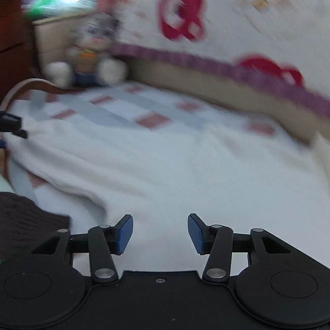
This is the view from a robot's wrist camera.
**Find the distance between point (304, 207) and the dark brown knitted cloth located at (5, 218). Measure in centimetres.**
40.6

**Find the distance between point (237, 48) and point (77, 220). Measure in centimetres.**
51.1

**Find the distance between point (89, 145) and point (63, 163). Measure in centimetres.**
6.7

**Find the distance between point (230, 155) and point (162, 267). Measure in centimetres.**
19.3

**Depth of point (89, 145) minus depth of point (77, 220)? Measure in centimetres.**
13.5

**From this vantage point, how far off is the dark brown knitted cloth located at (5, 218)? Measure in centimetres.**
16.6

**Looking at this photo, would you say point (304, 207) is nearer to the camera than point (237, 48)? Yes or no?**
Yes

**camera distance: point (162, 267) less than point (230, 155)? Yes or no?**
Yes

